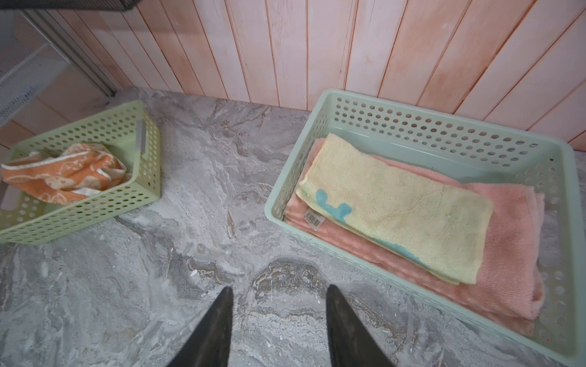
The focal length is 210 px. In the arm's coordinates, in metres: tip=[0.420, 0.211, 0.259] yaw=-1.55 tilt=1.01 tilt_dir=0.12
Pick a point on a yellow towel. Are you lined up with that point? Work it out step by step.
Yellow towel: at (396, 203)
Where the gripper would land if lowered vertically: (305, 305)
Error right in the picture ≈ 0.148 m
Error up in the picture ≈ 0.123 m
Picture right, in the arm's axes = (cos(yaw), sin(yaw)) = (cos(-1.55), sin(-1.55)) = (0.021, -1.000)
Picture up, in the arm's axes = (-sin(yaw), cos(yaw)) = (1.000, 0.021)
Move = error right × picture right + error up × picture up = 0.148 × (0.021, -1.000) + 0.123 × (1.000, 0.021) = (0.126, -0.145) m
Goal = tip + move = (0.420, 0.211) + (0.126, -0.145) = (0.546, 0.066) m
Distance to move = √(0.126² + (-0.145)²) = 0.192 m
Lined up (within 0.02 m)? 0.192 ≥ 0.02, so no
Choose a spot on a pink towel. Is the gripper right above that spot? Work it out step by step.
Pink towel: at (513, 238)
Where the gripper would land if lowered vertically: (305, 305)
Error right in the picture ≈ 0.259 m
Error up in the picture ≈ 0.064 m
Picture right, in the arm's axes = (cos(yaw), sin(yaw)) = (cos(-1.55), sin(-1.55)) = (0.021, -1.000)
Picture up, in the arm's axes = (-sin(yaw), cos(yaw)) = (1.000, 0.021)
Move = error right × picture right + error up × picture up = 0.259 × (0.021, -1.000) + 0.064 × (1.000, 0.021) = (0.069, -0.258) m
Goal = tip + move = (0.420, 0.211) + (0.069, -0.258) = (0.489, -0.047) m
Distance to move = √(0.069² + (-0.258)²) = 0.267 m
Lined up (within 0.02 m)? 0.267 ≥ 0.02, so no
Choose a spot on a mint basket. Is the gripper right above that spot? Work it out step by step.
Mint basket: at (412, 127)
Where the gripper would land if lowered vertically: (305, 305)
Error right in the picture ≈ 0.203 m
Error up in the picture ≈ 0.246 m
Picture right, in the arm's axes = (cos(yaw), sin(yaw)) = (cos(-1.55), sin(-1.55)) = (0.021, -1.000)
Picture up, in the arm's axes = (-sin(yaw), cos(yaw)) = (1.000, 0.021)
Move = error right × picture right + error up × picture up = 0.203 × (0.021, -1.000) + 0.246 × (1.000, 0.021) = (0.250, -0.198) m
Goal = tip + move = (0.420, 0.211) + (0.250, -0.198) = (0.670, 0.013) m
Distance to move = √(0.250² + (-0.198)²) = 0.319 m
Lined up (within 0.02 m)? 0.319 ≥ 0.02, so no
